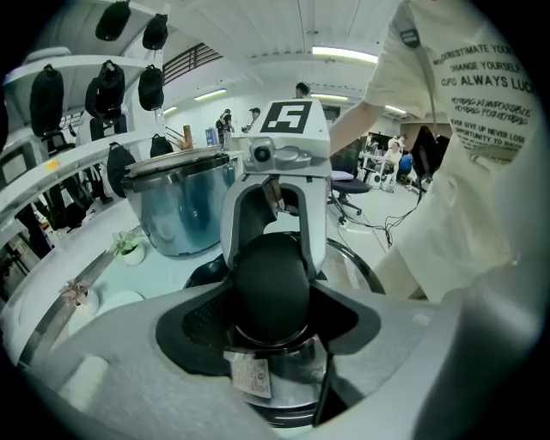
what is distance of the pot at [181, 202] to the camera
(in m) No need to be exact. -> 0.20 meters.
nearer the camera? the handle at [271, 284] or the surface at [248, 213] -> The handle at [271, 284] is in front.
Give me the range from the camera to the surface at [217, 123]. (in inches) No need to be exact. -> That's 113 inches.
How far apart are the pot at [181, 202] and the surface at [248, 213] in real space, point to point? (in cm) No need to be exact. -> Estimated: 14 centimeters.
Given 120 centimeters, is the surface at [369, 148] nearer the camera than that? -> No.
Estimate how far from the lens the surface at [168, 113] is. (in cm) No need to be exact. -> Roughly 328 centimeters.
